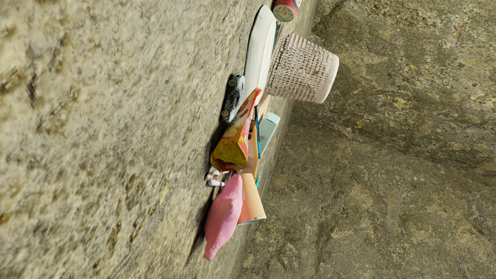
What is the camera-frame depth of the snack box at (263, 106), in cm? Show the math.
Opposite edges: (266, 93), (259, 120)
Real size parallel to the image plane ≈ 8.8 cm
Size in the image = √((266 − 259)² + (120 − 93)²) = 28 px
Focal length ≈ 360 px
Distance = focal length × real size / size in the image = 360 × 8.8 / 28 = 113.1 cm
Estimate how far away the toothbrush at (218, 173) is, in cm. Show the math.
Opposite edges: (204, 178), (243, 168)
Real size parallel to the image plane ≈ 9.1 cm
Size in the image = √((243 − 204)² + (178 − 168)²) = 40 px
Distance = focal length × real size / size in the image = 360 × 9.1 / 40 = 81.9 cm
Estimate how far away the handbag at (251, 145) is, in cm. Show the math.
Opposite edges: (254, 120), (242, 174)
Real size parallel to the image plane ≈ 15.2 cm
Size in the image = √((254 − 242)² + (174 − 120)²) = 55 px
Distance = focal length × real size / size in the image = 360 × 15.2 / 55 = 99.5 cm
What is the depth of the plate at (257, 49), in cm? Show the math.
Opposite edges: (271, 10), (254, 105)
Real size parallel to the image plane ≈ 23.7 cm
Size in the image = √((271 − 254)² + (105 − 10)²) = 97 px
Distance = focal length × real size / size in the image = 360 × 23.7 / 97 = 88.0 cm
